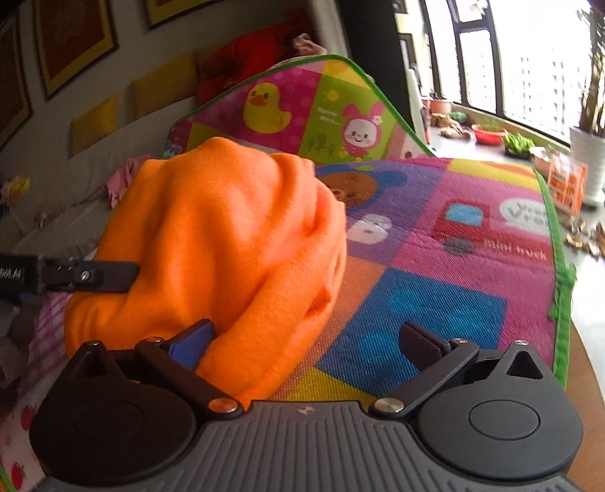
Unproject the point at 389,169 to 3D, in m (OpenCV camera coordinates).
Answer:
(0.109, -0.114, 0.346)

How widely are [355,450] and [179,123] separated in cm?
93.0

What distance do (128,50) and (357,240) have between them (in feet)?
5.785

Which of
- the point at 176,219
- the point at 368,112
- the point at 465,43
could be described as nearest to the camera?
the point at 176,219

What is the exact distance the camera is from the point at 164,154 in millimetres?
810

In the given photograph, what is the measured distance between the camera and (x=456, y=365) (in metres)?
0.070

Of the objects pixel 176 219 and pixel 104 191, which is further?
pixel 104 191

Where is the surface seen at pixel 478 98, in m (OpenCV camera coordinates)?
(1.883, -1.728, 2.309)

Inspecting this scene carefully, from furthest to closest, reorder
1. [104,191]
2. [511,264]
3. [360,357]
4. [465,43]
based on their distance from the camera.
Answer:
[465,43]
[104,191]
[511,264]
[360,357]

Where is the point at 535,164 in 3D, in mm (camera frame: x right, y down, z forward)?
(1616, -652, 1421)

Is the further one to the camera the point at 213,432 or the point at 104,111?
the point at 104,111

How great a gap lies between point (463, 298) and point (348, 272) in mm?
91

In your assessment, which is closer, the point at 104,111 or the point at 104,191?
the point at 104,191

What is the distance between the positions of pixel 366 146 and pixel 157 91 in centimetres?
123.0

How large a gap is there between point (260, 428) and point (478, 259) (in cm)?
21.2

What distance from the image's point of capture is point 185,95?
3.836 feet

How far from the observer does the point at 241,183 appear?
0.494ft

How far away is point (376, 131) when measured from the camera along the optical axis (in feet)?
1.926

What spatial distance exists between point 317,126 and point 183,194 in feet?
1.712

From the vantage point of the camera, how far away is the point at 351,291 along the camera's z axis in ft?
0.668

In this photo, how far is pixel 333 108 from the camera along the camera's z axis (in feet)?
1.839

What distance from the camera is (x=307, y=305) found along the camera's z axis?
0.129 meters

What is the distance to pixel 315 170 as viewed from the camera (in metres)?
0.392
